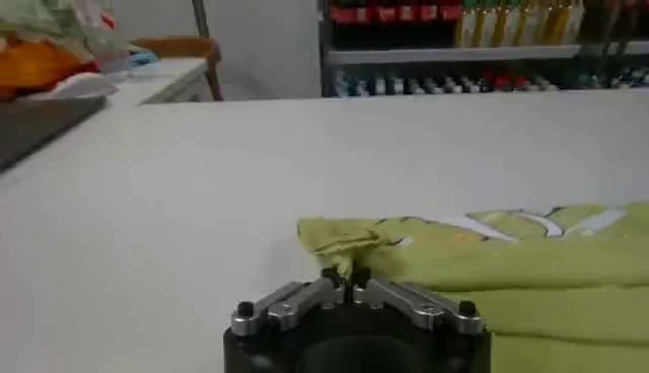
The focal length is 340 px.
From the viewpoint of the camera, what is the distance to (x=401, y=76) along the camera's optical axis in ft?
4.71

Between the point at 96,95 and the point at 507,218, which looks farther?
the point at 96,95

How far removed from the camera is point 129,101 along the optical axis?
620mm

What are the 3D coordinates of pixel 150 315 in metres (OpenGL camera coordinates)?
(-0.118, -0.084, -0.223)

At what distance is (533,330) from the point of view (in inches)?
7.85

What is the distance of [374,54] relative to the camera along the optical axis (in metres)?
1.19

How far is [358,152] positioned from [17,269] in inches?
13.29

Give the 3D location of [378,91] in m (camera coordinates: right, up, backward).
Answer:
(0.203, 0.378, -1.277)

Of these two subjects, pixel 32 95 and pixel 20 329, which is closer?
pixel 20 329

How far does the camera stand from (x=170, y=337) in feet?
0.69

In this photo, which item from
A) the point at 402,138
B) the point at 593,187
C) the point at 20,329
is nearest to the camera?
the point at 20,329

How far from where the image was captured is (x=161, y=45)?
1.52m

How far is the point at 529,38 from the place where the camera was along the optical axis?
3.858ft

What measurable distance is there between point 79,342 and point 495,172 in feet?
1.26

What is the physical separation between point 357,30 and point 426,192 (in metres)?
1.05

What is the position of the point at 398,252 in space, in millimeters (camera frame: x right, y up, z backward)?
(56, -48, -260)

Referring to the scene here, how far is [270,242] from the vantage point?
0.916 feet

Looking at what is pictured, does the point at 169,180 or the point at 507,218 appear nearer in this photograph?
the point at 507,218

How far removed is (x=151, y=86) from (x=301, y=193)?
545 mm

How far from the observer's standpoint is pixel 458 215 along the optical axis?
0.30 metres

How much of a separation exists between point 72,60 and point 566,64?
1.58m

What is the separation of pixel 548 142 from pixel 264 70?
5.398 feet

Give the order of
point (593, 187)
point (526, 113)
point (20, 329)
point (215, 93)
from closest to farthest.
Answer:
1. point (20, 329)
2. point (593, 187)
3. point (526, 113)
4. point (215, 93)
